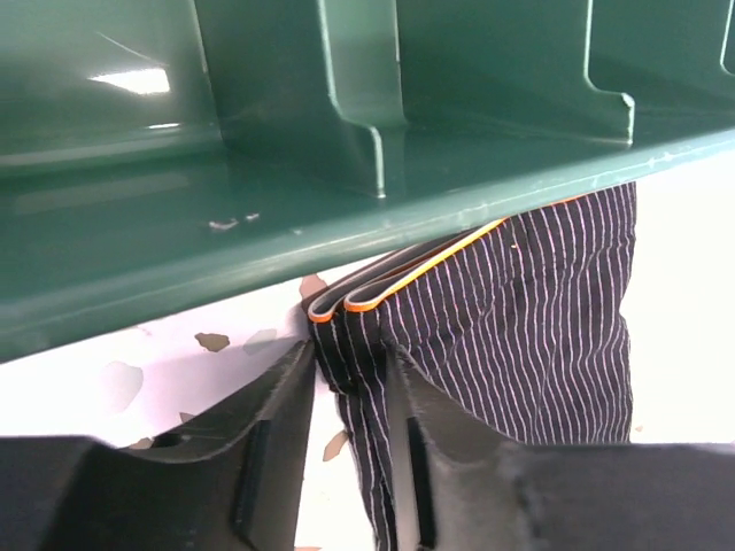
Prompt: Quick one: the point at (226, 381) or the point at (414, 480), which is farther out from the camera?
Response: The point at (226, 381)

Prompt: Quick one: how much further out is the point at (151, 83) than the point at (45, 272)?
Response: About 6 cm

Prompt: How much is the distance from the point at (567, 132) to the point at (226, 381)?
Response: About 12 cm

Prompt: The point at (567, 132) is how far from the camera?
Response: About 10 cm

